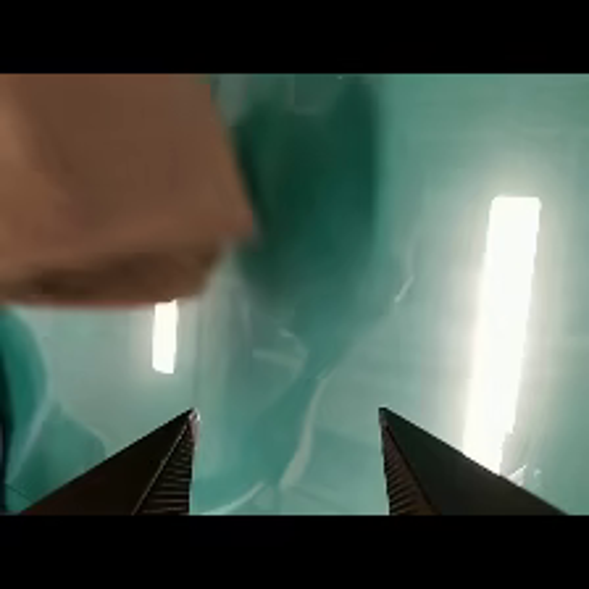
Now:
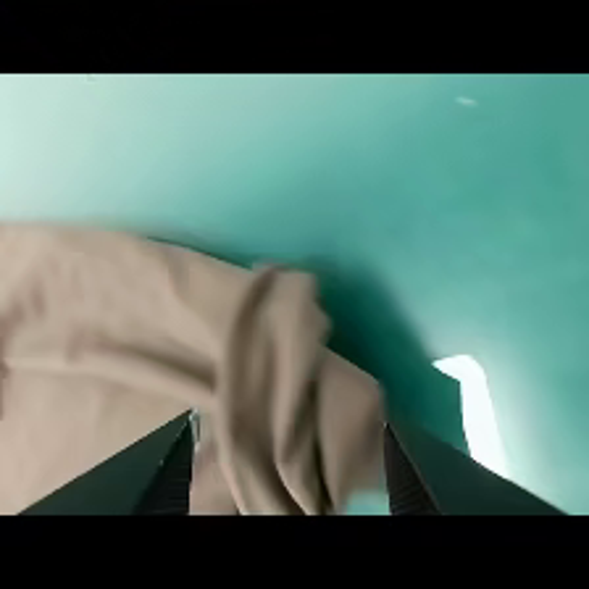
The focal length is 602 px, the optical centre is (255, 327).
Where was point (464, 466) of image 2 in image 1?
on the gripper
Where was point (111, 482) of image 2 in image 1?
on the gripper
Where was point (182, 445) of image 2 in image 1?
on the gripper
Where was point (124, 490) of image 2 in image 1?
on the gripper
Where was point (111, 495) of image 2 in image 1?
on the gripper
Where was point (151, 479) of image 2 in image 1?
on the gripper
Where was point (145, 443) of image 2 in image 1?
on the gripper
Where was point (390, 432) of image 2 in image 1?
on the gripper
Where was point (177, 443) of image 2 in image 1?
on the gripper
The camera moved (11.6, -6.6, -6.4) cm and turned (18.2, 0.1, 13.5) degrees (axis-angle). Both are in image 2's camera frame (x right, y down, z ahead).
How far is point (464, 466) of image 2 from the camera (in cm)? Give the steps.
In image 1: it moves with the camera, so can't triangulate
Depth ≈ 14.7 cm
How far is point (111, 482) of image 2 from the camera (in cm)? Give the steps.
In image 1: it moves with the camera, so can't triangulate
Depth ≈ 14.3 cm
